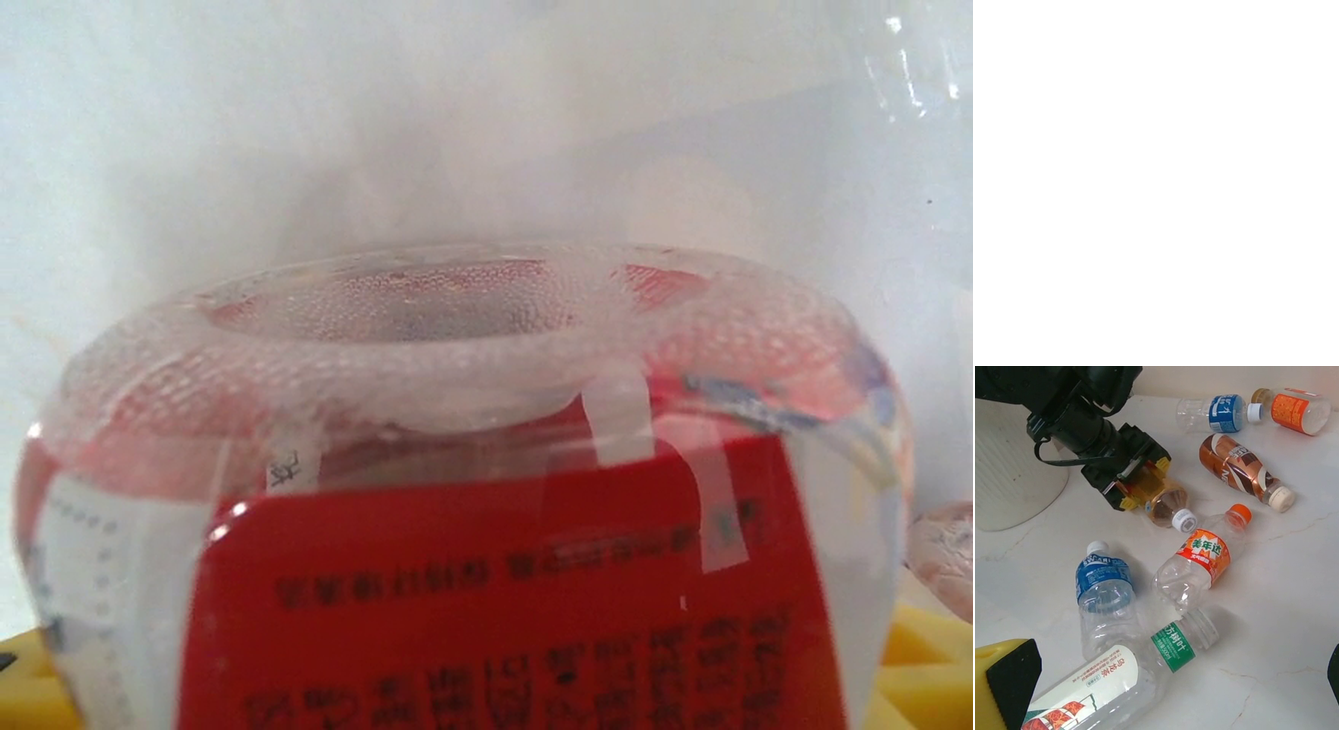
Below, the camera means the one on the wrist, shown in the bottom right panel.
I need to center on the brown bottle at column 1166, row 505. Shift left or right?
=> left
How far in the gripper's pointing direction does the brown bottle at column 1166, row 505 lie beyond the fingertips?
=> 311 mm
